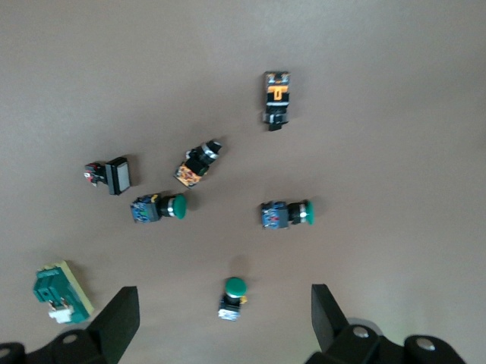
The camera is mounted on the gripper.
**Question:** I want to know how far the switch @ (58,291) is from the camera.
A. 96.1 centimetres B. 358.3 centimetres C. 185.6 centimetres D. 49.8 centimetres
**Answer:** D

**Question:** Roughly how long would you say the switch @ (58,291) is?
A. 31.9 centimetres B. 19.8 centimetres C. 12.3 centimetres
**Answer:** C

